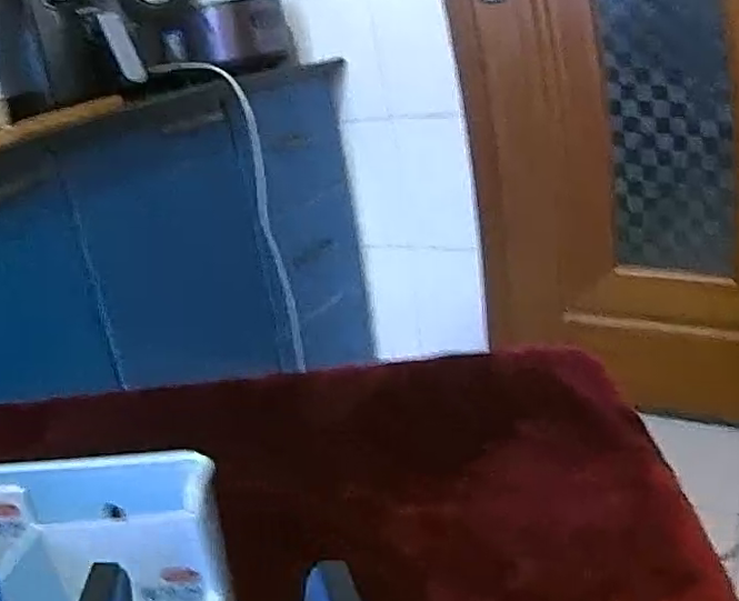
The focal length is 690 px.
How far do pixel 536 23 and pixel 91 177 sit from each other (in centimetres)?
86.9

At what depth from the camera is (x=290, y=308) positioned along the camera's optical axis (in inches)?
53.32

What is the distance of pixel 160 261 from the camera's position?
1027 millimetres

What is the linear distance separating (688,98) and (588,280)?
436mm

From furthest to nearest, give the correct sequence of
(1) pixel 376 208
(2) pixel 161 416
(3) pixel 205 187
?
(1) pixel 376 208, (3) pixel 205 187, (2) pixel 161 416

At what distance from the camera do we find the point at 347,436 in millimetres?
395

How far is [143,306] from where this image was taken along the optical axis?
3.270ft

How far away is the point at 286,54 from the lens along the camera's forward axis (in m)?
1.399

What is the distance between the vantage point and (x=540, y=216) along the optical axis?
1.375m

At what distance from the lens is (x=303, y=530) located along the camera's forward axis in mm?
318

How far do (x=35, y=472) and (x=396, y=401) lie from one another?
259 millimetres

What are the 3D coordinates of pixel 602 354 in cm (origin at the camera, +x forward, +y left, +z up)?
(141.1, -50.7, -10.0)

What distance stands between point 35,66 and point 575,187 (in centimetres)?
103.0

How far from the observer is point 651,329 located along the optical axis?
133.7 centimetres

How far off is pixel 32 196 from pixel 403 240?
917 mm

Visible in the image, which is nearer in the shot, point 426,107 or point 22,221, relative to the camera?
point 22,221

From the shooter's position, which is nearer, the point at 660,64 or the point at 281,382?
the point at 281,382

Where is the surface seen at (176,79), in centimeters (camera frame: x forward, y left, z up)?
(118.4, 33.7, 41.9)

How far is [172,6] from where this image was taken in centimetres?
142.4

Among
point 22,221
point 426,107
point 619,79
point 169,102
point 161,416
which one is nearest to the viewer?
point 161,416

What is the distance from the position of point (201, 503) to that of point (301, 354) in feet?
4.034

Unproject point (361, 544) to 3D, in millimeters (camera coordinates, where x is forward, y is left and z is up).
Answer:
(304, 1, -113)
